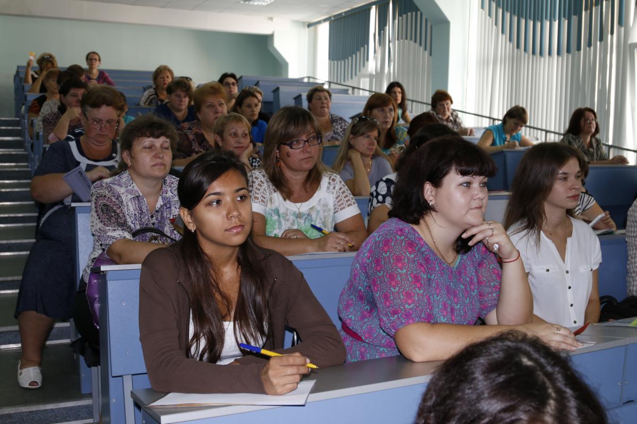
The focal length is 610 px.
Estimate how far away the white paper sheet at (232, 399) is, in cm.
114.2
